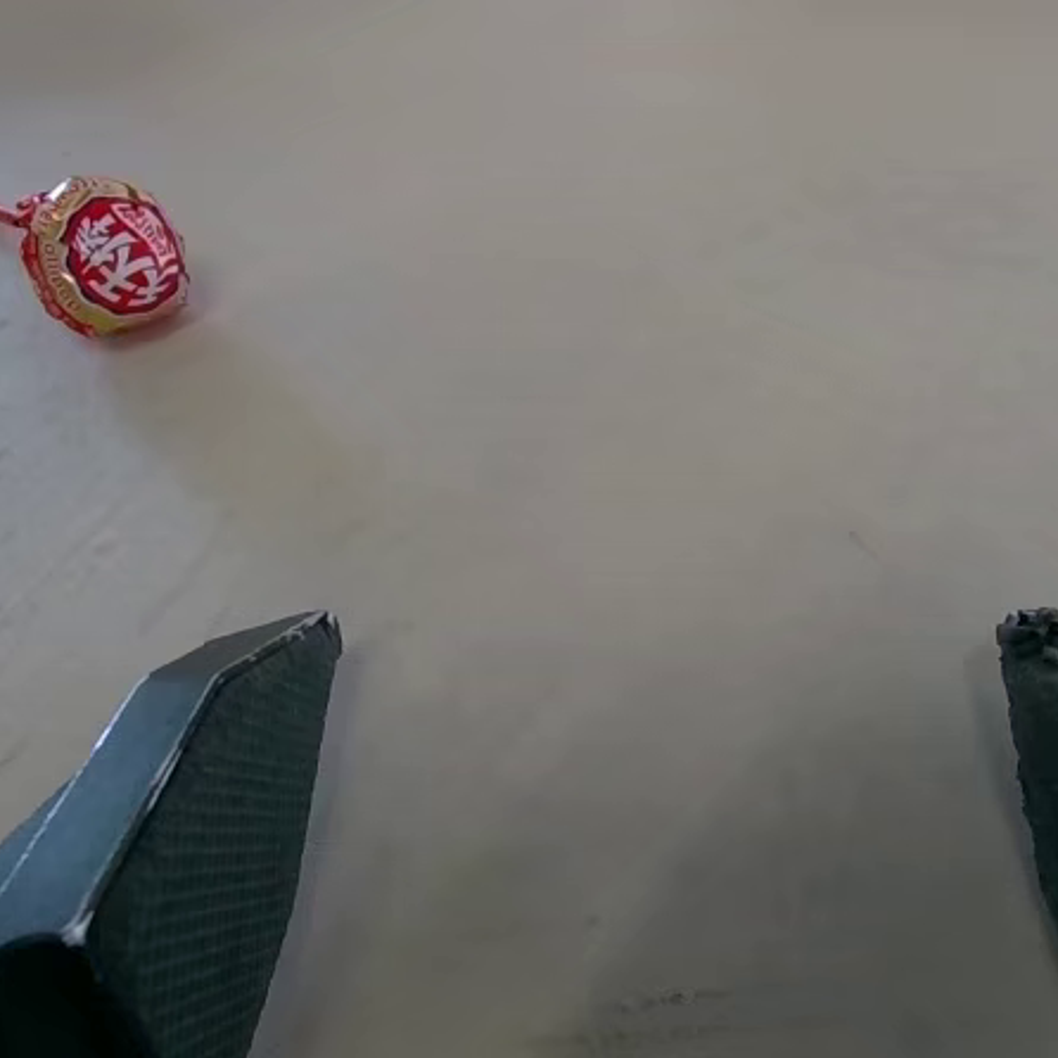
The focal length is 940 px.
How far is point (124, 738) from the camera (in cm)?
6.8
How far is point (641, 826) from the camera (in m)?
0.097
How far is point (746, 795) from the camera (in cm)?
9.9
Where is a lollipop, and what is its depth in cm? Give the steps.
Location: (107, 252)
Edges: (32, 282), (138, 191)
Apparent span = √((138 - 32)² + (282 - 191)²) = 140 px
Actual span ≈ 2.4 cm
Distance = focal length × actual span / apparent span = 940 × 2.4 / 140 = 16.1 cm
